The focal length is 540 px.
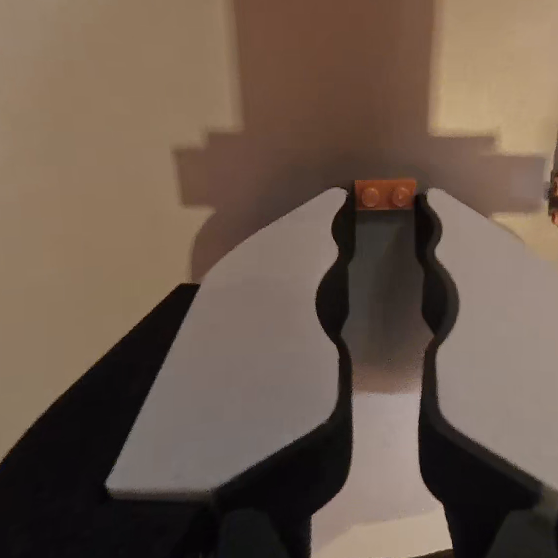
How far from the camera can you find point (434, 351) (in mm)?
80

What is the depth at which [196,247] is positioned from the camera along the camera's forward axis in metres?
0.160

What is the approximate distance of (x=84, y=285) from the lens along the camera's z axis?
173 mm

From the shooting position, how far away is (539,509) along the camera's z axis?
60mm

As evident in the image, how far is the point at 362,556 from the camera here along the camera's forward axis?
0.657 feet

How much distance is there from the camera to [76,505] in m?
0.069

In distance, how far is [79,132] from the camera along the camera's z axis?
0.499 ft
